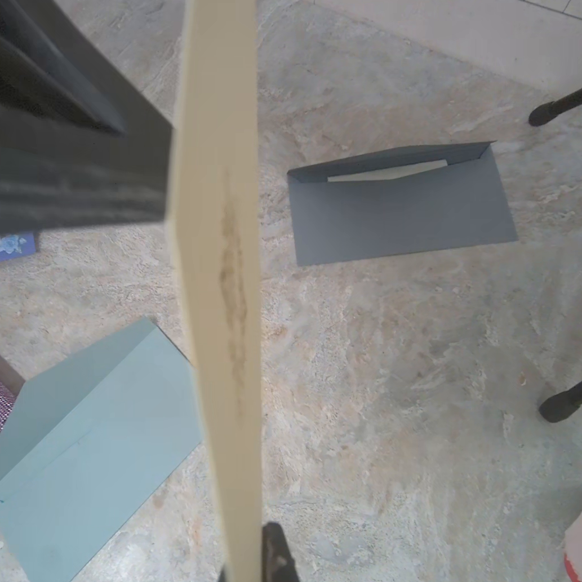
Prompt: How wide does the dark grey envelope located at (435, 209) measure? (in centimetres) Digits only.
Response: 10.8

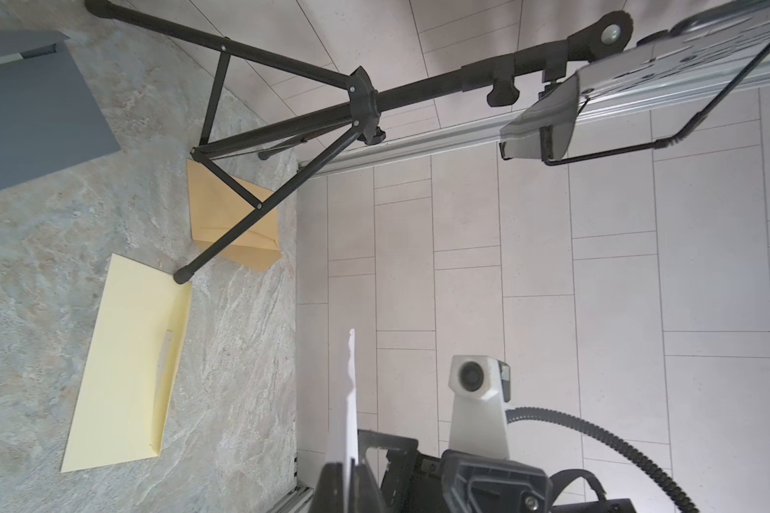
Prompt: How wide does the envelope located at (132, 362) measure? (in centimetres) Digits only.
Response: 10.6

